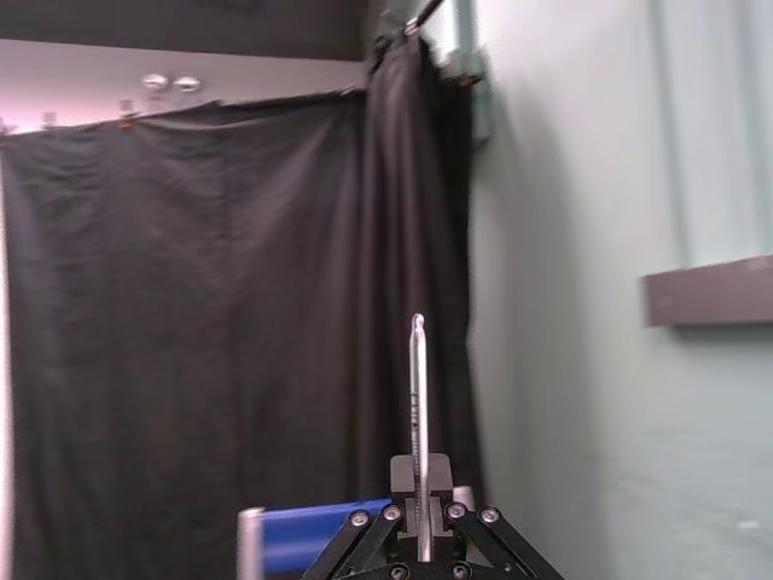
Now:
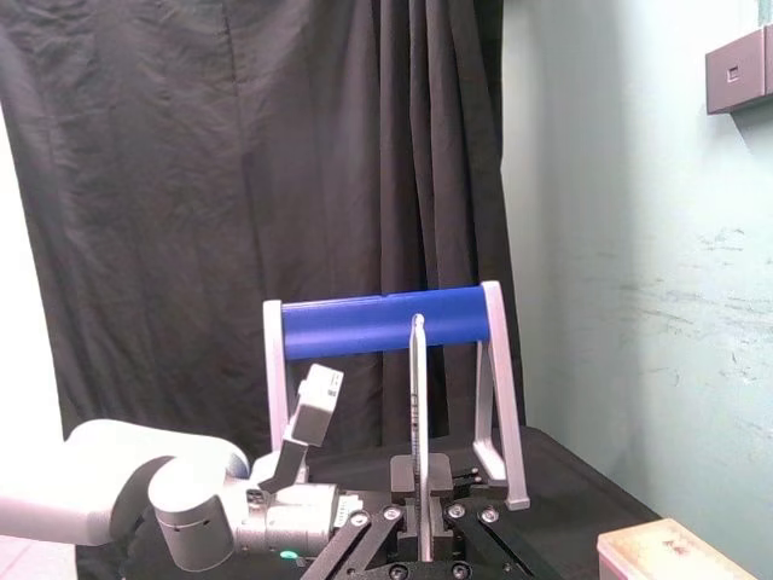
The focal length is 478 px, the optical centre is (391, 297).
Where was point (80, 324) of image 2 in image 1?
[44, 466]
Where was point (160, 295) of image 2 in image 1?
[133, 438]
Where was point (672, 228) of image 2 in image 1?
[626, 413]
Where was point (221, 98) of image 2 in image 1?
[214, 253]
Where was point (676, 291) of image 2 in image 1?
[635, 473]
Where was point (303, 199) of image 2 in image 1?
[285, 351]
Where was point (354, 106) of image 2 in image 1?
[337, 269]
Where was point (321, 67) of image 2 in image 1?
[309, 231]
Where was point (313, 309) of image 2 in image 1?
[291, 519]
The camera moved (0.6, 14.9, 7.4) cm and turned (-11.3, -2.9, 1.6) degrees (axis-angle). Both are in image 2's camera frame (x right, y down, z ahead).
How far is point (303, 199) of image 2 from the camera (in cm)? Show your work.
In image 1: (285, 351)
Lens distortion: small
With the camera's turn undone = (285, 351) rotated by (11.3, 2.9, -1.6) degrees = (311, 259)
Parallax in y = 259 - 199 = 60 px
Pixels from centre = 259 - 297 = -38 px
Depth = (focal length * move down - pixels from centre * move ahead) / parallax = (478 * 14.9 - (-38) * 7.4) / 60 = (7122.2 - (-281.2)) / 60 = 7403.4 / 60 = 123.4 cm
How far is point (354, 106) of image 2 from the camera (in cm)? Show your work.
In image 1: (337, 269)
Lens distortion: small
With the camera's turn undone = (337, 269) rotated by (11.3, 2.9, -1.6) degrees = (358, 174)
Parallax in y = 174 - 106 = 68 px
Pixels from centre = 174 - 297 = -123 px
Depth = (focal length * move down - pixels from centre * move ahead) / parallax = (478 * 14.9 - (-123) * 7.4) / 68 = (7122.2 - (-910.2)) / 68 = 8032.4 / 68 = 118.1 cm
